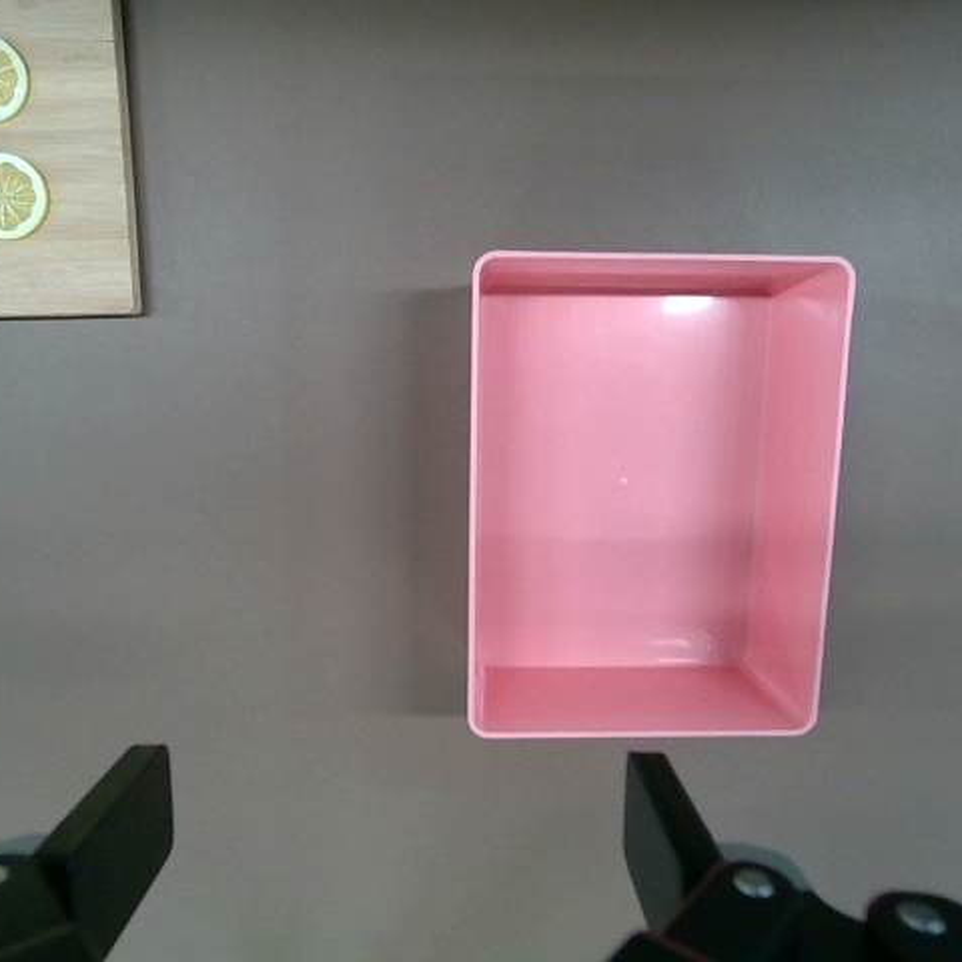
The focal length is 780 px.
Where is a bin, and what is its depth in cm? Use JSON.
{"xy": [662, 492], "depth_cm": 60.2}
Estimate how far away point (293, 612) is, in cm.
61.2
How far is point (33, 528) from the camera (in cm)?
59.7
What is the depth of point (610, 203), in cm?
56.7
